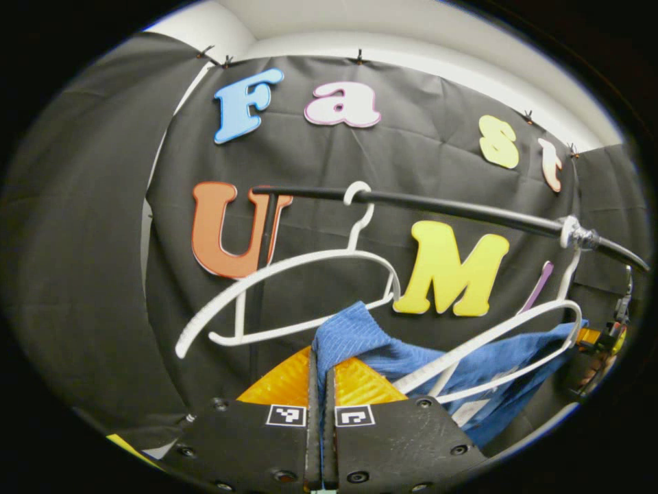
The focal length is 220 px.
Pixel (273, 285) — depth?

It's 529 mm away.

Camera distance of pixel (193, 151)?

498 mm from the camera.

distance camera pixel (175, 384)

Close to 565 mm.

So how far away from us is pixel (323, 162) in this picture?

About 502 mm from the camera.

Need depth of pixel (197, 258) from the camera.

I'd estimate 528 mm.

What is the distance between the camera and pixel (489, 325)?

Maybe 535 mm.

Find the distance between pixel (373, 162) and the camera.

I'd say 498 mm.

